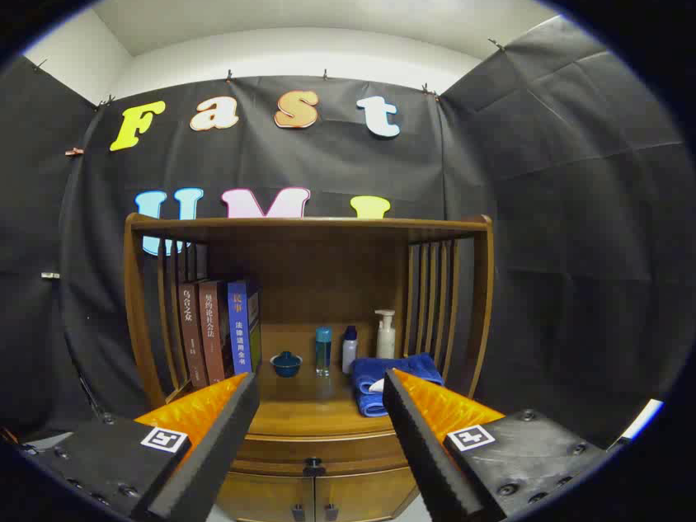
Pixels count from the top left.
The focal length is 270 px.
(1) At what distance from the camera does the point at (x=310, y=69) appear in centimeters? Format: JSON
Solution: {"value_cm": 107.6}
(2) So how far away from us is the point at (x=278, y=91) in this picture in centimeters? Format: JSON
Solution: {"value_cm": 101.6}
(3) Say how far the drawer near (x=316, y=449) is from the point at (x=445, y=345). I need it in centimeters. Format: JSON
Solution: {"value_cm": 34.0}
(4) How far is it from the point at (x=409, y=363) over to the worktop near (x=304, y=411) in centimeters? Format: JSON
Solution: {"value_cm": 24.3}
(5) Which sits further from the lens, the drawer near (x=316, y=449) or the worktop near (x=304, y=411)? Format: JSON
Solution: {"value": "worktop"}
